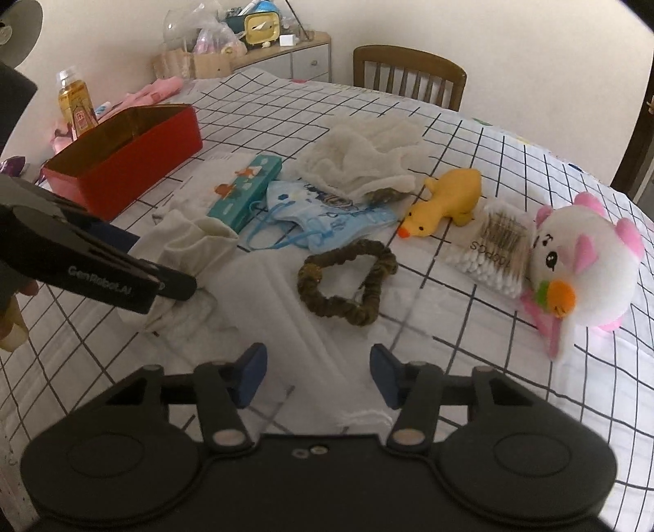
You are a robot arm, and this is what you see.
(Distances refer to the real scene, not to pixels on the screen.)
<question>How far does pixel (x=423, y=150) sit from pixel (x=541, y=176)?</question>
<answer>~7.9 inches.</answer>
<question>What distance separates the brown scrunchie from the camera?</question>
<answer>~8.4 inches.</answer>
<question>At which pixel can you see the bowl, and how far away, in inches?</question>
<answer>Not in view.</answer>
